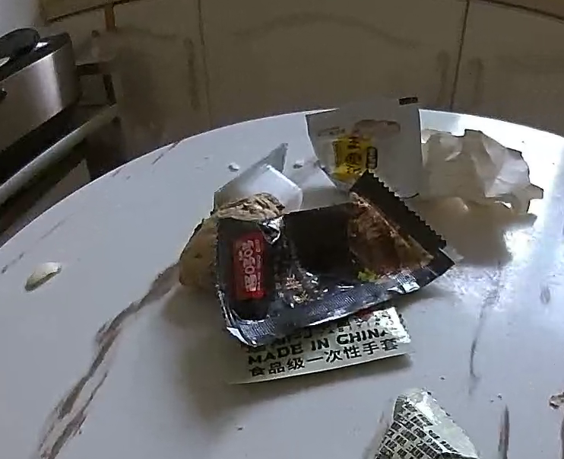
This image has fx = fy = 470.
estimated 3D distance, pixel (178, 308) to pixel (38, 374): 3 inches
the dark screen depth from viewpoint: can't see any dark screen
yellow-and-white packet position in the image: (369, 147)
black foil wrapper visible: yes
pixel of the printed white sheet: (320, 353)
